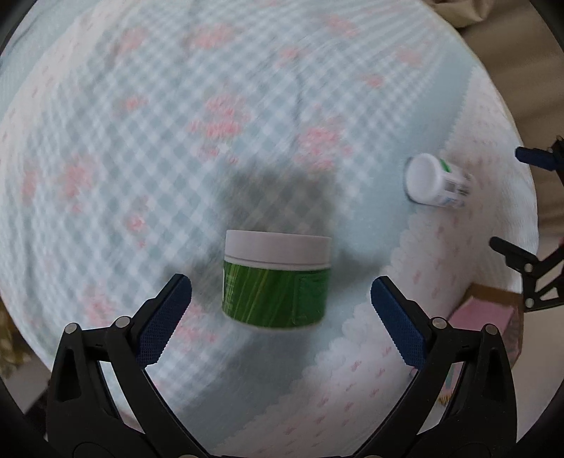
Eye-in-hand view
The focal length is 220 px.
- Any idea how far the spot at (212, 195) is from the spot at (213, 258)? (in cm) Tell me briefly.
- Best guess: 4.8 centimetres.
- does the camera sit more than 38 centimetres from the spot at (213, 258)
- No
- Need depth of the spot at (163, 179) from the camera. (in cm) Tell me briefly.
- 14.9 centimetres from the camera.
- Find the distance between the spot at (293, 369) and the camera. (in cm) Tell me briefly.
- Its depth is about 16.8 centimetres.
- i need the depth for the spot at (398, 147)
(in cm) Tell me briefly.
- The camera is 19.0 centimetres from the spot at (398, 147).
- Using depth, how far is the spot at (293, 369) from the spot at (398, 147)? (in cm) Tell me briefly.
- approx 24.0 centimetres
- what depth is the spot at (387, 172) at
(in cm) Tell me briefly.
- Somewhere near 18.7 centimetres.
